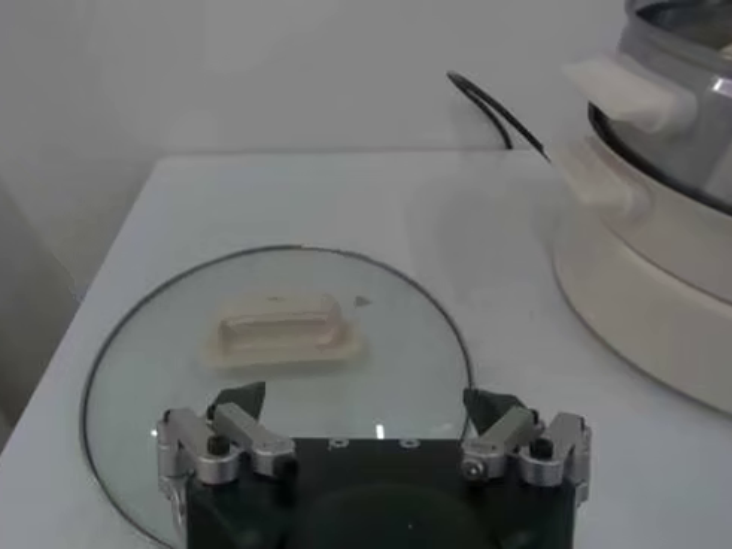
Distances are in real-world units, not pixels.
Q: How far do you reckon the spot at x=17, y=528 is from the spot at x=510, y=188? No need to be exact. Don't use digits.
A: twenty-one inches
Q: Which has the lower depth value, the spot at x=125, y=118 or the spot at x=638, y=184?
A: the spot at x=638, y=184
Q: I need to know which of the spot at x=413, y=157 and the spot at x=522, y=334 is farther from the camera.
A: the spot at x=413, y=157
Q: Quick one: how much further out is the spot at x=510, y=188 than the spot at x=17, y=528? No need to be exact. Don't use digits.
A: twelve inches
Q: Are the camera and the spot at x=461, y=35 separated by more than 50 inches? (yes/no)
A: no
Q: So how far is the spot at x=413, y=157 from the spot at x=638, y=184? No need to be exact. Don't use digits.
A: thirteen inches
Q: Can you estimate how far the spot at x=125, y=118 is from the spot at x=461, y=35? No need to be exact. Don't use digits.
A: fifteen inches
